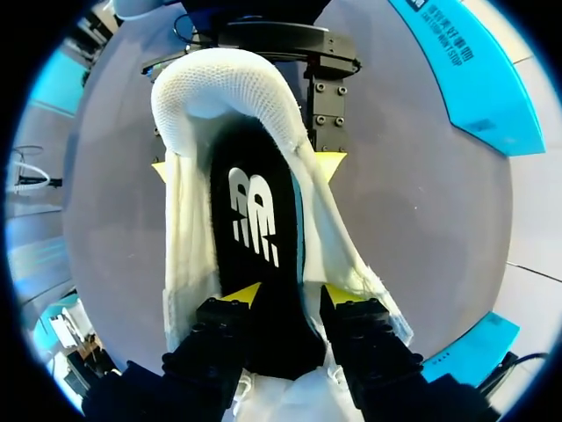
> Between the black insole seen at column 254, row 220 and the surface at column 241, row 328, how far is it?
2.5 inches.
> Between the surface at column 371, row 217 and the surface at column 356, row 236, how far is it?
0.9 inches.
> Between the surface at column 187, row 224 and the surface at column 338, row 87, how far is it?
4.4 inches.
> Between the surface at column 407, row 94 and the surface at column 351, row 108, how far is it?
3.6 inches.
